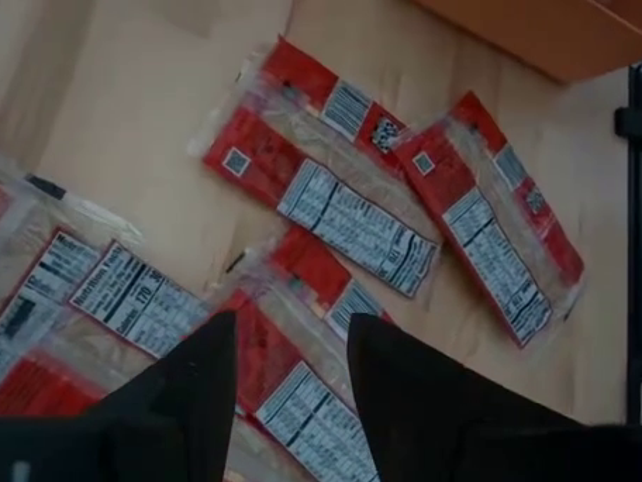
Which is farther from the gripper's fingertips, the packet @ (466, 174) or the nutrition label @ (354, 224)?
The packet.
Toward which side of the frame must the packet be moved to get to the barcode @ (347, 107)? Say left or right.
Left.
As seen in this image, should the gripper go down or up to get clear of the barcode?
Down.
